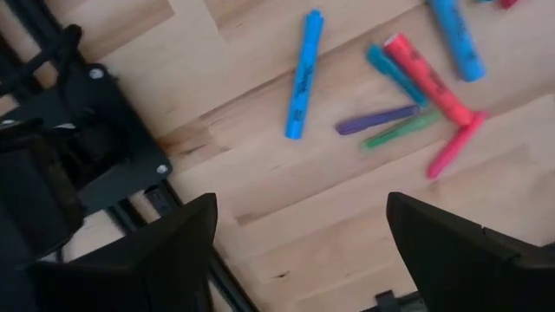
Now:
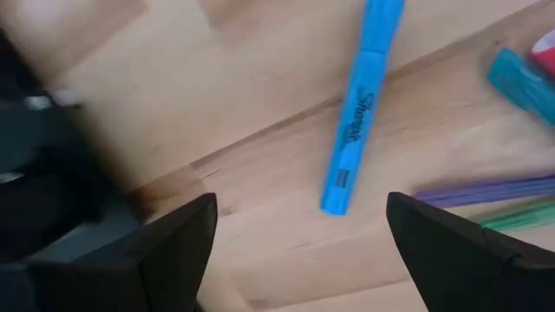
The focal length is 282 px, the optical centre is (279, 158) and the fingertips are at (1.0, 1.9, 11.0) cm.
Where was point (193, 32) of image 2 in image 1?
[205, 30]
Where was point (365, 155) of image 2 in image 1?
[309, 102]
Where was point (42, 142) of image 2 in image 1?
[93, 103]
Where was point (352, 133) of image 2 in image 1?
[302, 88]
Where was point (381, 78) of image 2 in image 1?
[315, 58]
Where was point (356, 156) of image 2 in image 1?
[305, 101]
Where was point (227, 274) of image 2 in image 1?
[224, 197]
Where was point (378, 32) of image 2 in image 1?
[313, 33]
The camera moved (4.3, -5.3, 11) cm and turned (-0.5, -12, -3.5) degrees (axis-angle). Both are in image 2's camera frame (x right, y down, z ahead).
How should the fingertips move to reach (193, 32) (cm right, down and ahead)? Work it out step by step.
Match in image 1: (205, 30)
Lens distortion: small
Without the rotation = (205, 30) rotated by (0.5, 12, 3.5) degrees = (273, 28)
Disparity in x = 273 - 193 = 80 px
Pixels from centre = 273 - 279 = -6 px
Depth = (focal length · move right - pixels from centre · move ahead) / disparity = (282 · 4.3 - (-6) · 11) / 80 = (1212.6 - (-66)) / 80 = 1278.6 / 80 = 16.0 cm
Right of the camera = (x - centre x) · depth / focal length = (193 - 279) · 16.0 / 282 = -4.9 cm
Down from the camera = (y - centre y) · depth / focal length = (32 - 158) · 16.0 / 282 = -7.1 cm
From the fingertips = (right, down, depth) - fingertips = (-4.9, -7.1, 16.0) - (1.0, 1.9, 11.0) = (-5.9, -9.0, 5.0) cm
Would the fingertips close on that exact spot? no
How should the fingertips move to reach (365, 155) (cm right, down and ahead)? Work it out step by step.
Match in image 1: (309, 102)
Lens distortion: small
Without the rotation = (309, 102) rotated by (0.5, 12, 3.5) degrees = (375, 101)
Disparity in y = 101 - 155 = -54 px
Pixels from centre = 101 - 158 = -57 px
Depth = (focal length · move down - pixels from centre · move ahead) / disparity = (282 · (-5.3) - (-57) · 11) / (-54) = (-1494.6 - (-627)) / (-54) = -867.6 / (-54) = 16.1 cm
Right of the camera = (x - centre x) · depth / focal length = (365 - 279) · 16.1 / 282 = 4.9 cm
Down from the camera = (y - centre y) · depth / focal length = (155 - 158) · 16.1 / 282 = -0.2 cm
From the fingertips = (right, down, depth) - fingertips = (4.9, -0.2, 16.1) - (1.0, 1.9, 11.0) = (3.9, -2.1, 5.1) cm
Would the fingertips close on that exact spot? no
